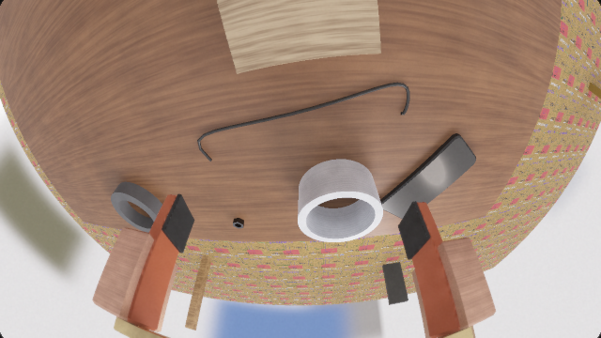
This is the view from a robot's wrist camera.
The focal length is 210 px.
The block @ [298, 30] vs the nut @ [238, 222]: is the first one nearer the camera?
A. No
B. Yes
B
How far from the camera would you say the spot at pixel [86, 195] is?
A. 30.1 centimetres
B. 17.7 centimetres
A
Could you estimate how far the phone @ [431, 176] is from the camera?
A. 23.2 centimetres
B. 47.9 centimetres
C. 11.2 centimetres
A
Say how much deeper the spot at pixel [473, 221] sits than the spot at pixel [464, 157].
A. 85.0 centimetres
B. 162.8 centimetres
B
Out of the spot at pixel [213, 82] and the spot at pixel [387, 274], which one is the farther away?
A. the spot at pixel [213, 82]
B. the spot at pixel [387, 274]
B
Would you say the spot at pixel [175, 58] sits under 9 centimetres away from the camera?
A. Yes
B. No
B
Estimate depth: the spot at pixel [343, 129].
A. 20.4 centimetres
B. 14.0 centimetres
A
